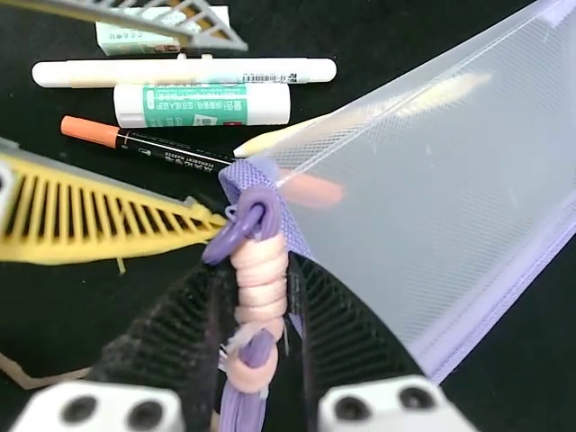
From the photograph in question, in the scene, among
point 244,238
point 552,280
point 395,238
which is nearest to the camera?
point 244,238

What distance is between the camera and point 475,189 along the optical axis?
0.611ft

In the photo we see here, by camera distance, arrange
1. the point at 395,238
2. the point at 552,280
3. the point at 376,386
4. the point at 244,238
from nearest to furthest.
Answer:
the point at 376,386 < the point at 244,238 < the point at 395,238 < the point at 552,280

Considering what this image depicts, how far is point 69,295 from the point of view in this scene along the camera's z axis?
0.702 ft

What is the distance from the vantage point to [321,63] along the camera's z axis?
8.43 inches

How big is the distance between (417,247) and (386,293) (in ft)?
0.08

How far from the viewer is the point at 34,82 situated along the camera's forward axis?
0.20 metres

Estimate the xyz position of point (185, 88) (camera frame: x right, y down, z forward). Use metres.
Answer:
(-0.047, -0.059, 0.199)

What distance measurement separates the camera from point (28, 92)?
0.652 ft

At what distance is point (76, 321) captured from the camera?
8.51 inches

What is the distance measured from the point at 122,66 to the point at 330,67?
10.4 cm

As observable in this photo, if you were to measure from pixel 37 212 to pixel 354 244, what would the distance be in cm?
11.9

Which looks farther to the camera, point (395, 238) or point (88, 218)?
point (395, 238)

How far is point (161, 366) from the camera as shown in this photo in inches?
2.70

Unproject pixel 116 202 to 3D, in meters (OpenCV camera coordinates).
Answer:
(-0.042, -0.002, 0.104)

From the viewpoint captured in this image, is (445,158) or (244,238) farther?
(445,158)

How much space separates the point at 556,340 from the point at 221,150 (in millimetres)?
243

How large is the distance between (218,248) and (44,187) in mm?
43

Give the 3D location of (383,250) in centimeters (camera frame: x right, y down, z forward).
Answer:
(4.4, 1.8, 17.8)

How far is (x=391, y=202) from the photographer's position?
176 mm

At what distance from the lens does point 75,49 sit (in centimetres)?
20.0

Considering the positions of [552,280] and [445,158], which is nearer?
[445,158]
